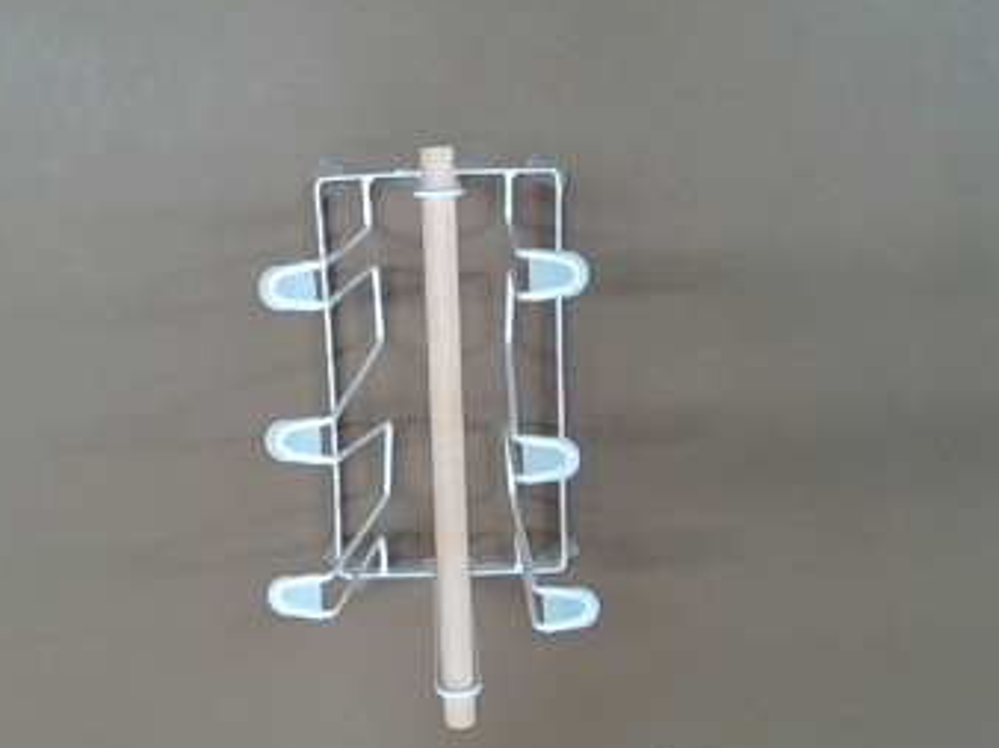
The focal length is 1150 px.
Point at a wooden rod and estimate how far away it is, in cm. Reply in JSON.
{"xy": [438, 190], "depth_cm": 45.4}
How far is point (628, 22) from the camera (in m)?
0.608
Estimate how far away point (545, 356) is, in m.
0.645
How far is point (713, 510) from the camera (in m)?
0.662
